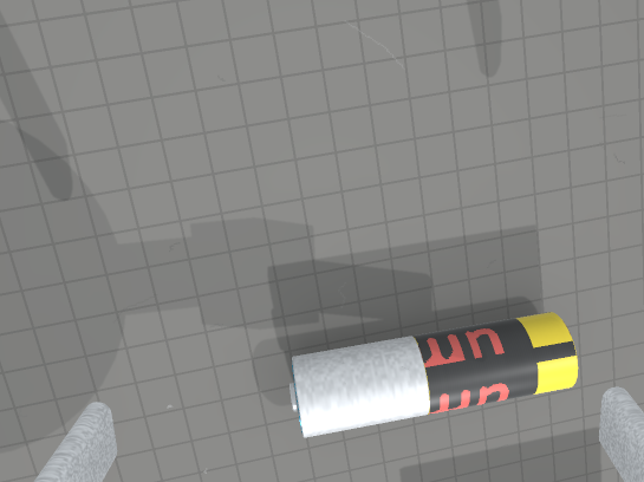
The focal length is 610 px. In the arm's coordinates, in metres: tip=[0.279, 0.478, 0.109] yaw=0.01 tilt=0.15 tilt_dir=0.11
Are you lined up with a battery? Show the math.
Battery: pixel (431, 372)
Spot straight below the gripper: (332, 333)
Gap right in the picture: about 0.020 m
Gap up in the picture: about -0.003 m
Picture right, in the arm's axes = (cos(yaw), sin(yaw)) = (cos(0.01), sin(0.01)) = (1.000, 0.010)
Picture up, in the arm's axes = (-sin(yaw), cos(yaw)) = (-0.010, 1.000)
Move = gap right * picture right + gap up * picture up = 0.020 * (1.000, 0.010) + (-0.003) * (-0.010, 1.000) = (0.020, -0.003) m
New position = tip + move = (0.279, 0.478) + (0.020, -0.003) = (0.299, 0.475) m
Distance to move = sqrt(0.020^2 + (-0.003)^2) = 0.02022 m
Lined up (within 0.02 m)? 0.02022 >= 0.02, so no
